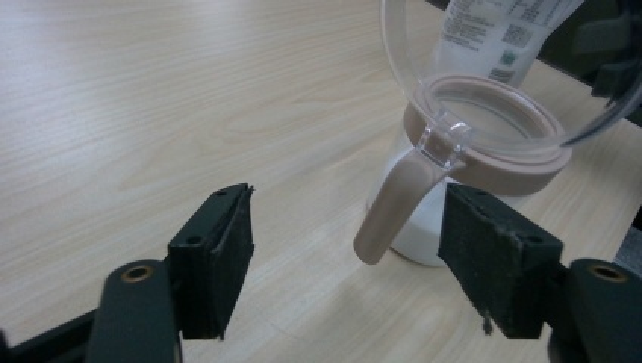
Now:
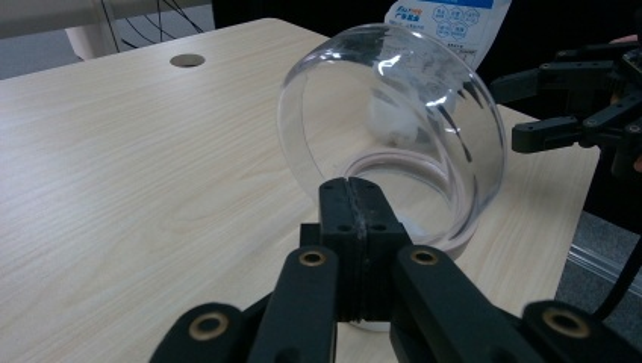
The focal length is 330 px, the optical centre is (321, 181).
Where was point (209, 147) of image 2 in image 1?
[262, 69]
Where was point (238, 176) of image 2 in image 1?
[290, 99]
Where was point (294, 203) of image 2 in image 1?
[346, 134]
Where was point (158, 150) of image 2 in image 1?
[210, 64]
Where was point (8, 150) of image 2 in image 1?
[64, 42]
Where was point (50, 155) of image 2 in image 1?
[105, 52]
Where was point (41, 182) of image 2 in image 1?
[96, 76]
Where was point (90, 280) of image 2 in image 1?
[141, 171]
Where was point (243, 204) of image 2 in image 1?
[294, 126]
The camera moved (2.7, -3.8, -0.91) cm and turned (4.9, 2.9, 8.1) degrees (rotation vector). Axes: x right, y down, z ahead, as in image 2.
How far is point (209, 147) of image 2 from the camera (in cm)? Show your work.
Same point in image 1: (262, 69)
Lens distortion: small
Corrected for the turn = (262, 69) rotated by (-4.9, -2.9, -8.1) degrees = (233, 109)
Parallax in y = 109 - 147 = -38 px
Pixels from centre = 109 - 181 = -72 px
Depth = (focal length · move down - pixels from centre · move ahead) / parallax = (330 · (-3.8) - (-72) · (-0.91)) / (-38) = (-1254 - 65.52) / (-38) = -1319.52 / (-38) = 34.7 cm
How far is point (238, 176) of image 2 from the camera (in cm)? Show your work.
Same point in image 1: (290, 99)
Lens distortion: small
Corrected for the turn = (290, 99) rotated by (-4.9, -2.9, -8.1) degrees = (265, 134)
Parallax in y = 134 - 176 = -42 px
Pixels from centre = 134 - 181 = -47 px
Depth = (focal length · move down - pixels from centre · move ahead) / parallax = (330 · (-3.8) - (-47) · (-0.91)) / (-42) = (-1254 - 42.77) / (-42) = -1296.77 / (-42) = 30.9 cm
